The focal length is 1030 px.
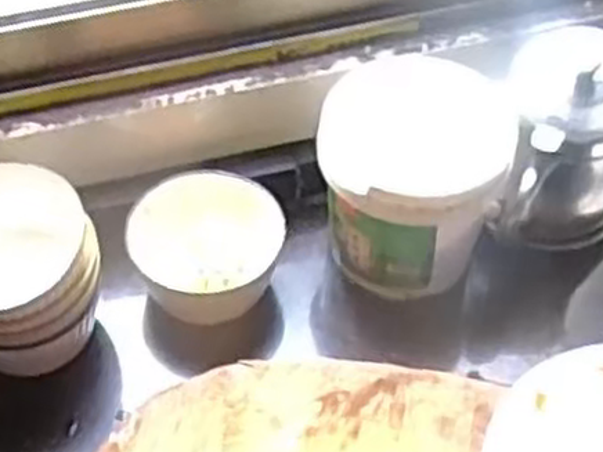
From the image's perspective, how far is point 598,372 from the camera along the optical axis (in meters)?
0.610

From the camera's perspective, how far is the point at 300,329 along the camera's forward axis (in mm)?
803

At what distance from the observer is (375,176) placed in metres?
0.678

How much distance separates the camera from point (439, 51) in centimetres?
76.9

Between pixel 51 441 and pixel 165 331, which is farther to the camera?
pixel 165 331

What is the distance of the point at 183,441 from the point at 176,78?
11.25 inches

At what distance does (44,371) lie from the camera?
68.1cm

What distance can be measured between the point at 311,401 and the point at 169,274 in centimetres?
14.1

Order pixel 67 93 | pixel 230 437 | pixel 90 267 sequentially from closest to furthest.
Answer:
pixel 230 437, pixel 90 267, pixel 67 93

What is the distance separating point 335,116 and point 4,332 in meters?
0.258

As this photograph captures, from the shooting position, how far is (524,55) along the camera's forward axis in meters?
0.718

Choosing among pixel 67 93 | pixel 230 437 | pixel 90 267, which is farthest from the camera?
pixel 67 93

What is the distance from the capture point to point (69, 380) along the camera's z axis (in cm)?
69.7

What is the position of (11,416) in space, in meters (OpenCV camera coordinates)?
(-0.194, 0.128, 0.674)

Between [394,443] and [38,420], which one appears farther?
[38,420]

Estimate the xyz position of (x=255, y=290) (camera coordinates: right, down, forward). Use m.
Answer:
(-0.034, 0.047, 0.743)

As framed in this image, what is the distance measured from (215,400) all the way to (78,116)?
0.235 m

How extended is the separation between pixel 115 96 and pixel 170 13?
0.149m

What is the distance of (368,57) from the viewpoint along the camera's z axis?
2.491ft

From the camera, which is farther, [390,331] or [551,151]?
[390,331]

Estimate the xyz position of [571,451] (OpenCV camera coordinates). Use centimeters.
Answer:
(14.7, 12.3, 56.8)

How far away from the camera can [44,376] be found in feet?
2.265

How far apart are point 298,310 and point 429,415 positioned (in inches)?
8.29
